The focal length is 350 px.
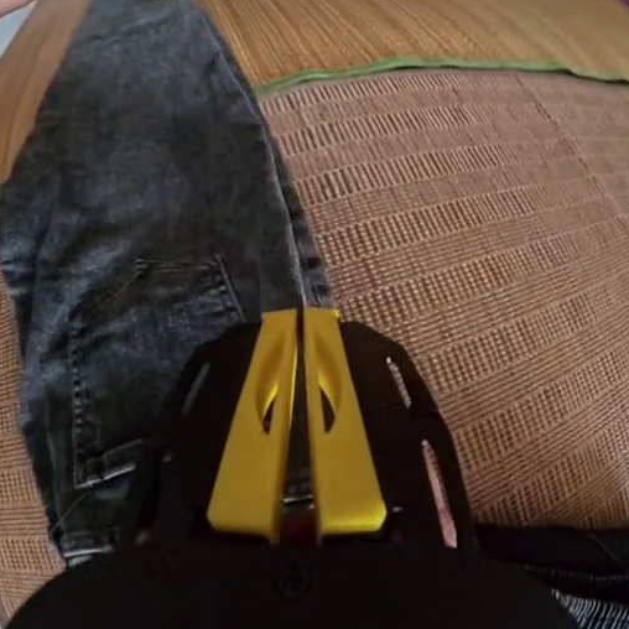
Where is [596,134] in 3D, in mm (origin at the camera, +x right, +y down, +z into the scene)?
(447, -281, 405)

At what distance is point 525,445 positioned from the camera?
10.72 inches

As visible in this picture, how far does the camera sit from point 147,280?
281mm

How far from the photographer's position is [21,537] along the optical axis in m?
0.208

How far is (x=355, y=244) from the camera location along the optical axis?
324mm

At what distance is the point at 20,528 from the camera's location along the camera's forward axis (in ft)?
0.692

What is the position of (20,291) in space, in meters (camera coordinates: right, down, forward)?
(-0.294, -0.023, 0.277)

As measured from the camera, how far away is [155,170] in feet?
1.024

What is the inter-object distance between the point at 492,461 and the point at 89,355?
1.147 ft

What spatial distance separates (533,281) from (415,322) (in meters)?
0.150

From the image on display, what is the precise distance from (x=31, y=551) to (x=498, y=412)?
44.0 centimetres

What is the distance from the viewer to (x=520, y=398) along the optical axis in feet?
0.941

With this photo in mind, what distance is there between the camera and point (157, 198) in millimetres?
309

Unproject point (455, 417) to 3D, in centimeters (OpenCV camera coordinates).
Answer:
(12.0, 8.7, 27.8)

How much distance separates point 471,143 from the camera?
37.4 centimetres

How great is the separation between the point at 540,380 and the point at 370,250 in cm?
20.6
